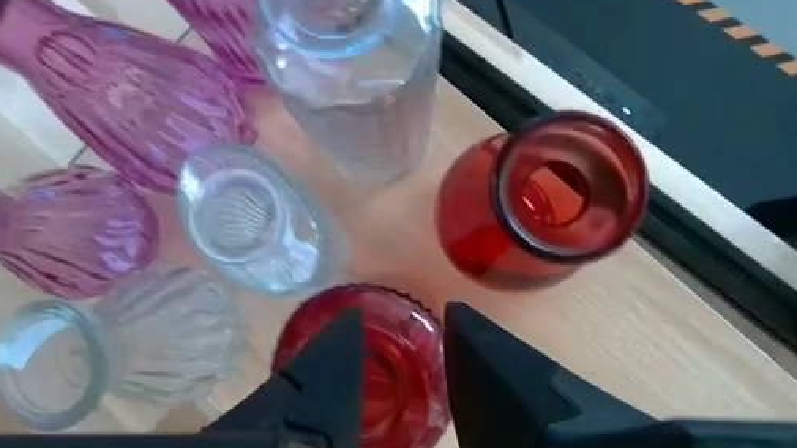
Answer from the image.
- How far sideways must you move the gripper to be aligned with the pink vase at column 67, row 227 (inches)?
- 4.8in left.
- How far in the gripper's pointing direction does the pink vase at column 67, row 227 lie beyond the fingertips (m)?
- 0.091m.
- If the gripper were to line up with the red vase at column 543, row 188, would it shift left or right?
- Right.
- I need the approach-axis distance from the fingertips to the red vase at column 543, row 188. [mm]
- 52mm.
